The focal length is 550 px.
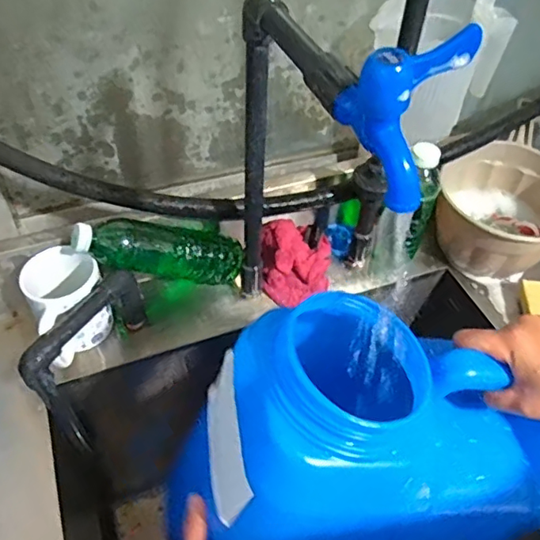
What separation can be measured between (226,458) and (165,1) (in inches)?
19.56

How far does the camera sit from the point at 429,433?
16.11 inches

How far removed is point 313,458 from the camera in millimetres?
370

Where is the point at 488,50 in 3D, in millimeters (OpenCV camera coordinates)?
(288, -290, 722)

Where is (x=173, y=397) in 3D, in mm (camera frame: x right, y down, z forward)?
(-160, 212, 908)

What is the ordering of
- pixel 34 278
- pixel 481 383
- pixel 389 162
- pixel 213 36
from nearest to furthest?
pixel 389 162
pixel 481 383
pixel 34 278
pixel 213 36

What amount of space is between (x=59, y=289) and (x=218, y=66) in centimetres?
33.1

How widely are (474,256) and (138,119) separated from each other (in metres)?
0.465

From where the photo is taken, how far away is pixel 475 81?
29.94 inches

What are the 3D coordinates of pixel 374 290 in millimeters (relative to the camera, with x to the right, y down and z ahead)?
(143, 28, 746)

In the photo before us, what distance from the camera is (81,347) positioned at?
62.8 cm

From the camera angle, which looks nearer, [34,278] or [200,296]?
[34,278]

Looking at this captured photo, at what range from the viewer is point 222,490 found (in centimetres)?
45.8

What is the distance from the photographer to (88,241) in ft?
1.907

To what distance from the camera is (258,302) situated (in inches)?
27.26

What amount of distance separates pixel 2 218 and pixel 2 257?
0.144 meters

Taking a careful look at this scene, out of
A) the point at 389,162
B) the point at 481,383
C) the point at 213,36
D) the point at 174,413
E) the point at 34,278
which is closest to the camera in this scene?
the point at 389,162

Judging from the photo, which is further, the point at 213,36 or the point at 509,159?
the point at 509,159

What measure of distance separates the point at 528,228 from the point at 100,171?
0.544 m

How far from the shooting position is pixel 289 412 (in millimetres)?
370

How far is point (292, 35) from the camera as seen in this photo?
390 mm

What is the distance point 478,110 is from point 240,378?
620mm
